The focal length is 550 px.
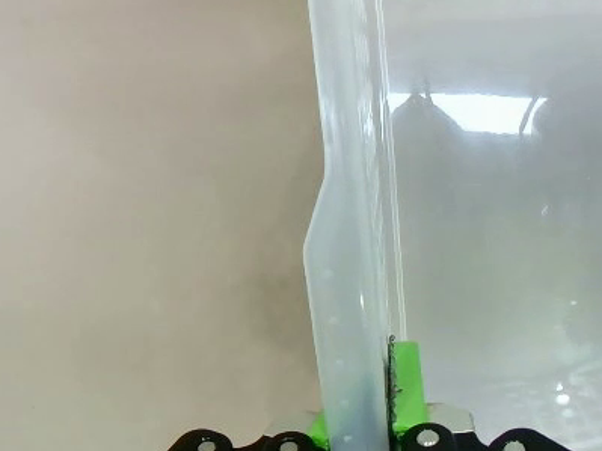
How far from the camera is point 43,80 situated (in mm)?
190

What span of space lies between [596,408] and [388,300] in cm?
10.9

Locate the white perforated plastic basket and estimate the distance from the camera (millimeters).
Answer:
(344, 219), 108 millimeters

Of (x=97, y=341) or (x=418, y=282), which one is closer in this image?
(x=418, y=282)

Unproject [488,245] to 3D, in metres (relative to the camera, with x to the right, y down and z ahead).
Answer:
(0.066, 0.007, 0.185)

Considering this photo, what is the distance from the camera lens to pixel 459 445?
0.105m

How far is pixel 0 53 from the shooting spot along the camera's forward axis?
0.189m

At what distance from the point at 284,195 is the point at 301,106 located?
0.032 meters

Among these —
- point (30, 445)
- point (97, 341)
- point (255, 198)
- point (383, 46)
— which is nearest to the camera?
point (383, 46)

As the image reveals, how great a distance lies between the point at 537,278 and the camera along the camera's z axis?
187 millimetres

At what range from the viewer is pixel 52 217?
8.17 inches

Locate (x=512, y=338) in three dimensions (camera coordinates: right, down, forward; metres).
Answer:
(0.081, 0.044, 0.197)

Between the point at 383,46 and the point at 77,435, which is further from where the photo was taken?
the point at 77,435

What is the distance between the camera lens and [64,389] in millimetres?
234

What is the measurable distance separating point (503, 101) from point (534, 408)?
0.414 ft

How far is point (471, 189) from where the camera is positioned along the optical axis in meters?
0.180

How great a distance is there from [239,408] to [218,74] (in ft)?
0.442

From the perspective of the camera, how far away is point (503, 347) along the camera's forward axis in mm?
198
